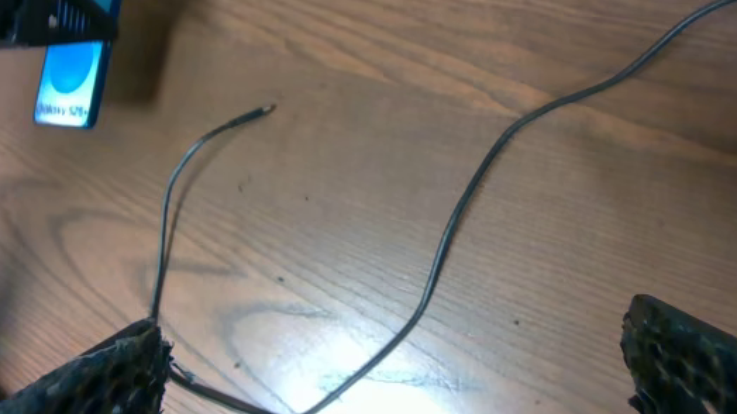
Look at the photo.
The remaining forward travel before the fingers are even with the phone is 0.300 m.
Lining my fingers up with the phone takes a sideways move of 0.250 m to the left.
